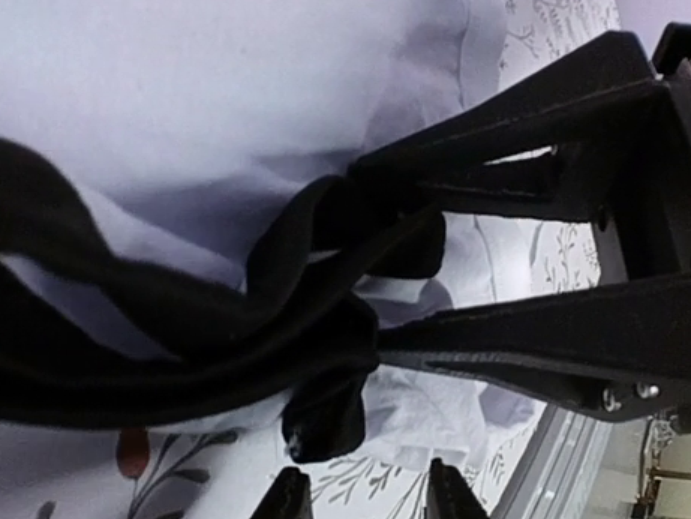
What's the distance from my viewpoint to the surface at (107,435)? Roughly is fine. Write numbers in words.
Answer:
Eight centimetres
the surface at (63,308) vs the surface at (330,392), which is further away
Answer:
The surface at (330,392)
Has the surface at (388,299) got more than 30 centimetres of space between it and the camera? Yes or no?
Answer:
No
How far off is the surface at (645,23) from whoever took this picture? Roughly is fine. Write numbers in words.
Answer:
Fifty-four centimetres
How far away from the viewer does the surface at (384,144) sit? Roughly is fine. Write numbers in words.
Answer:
Thirteen centimetres
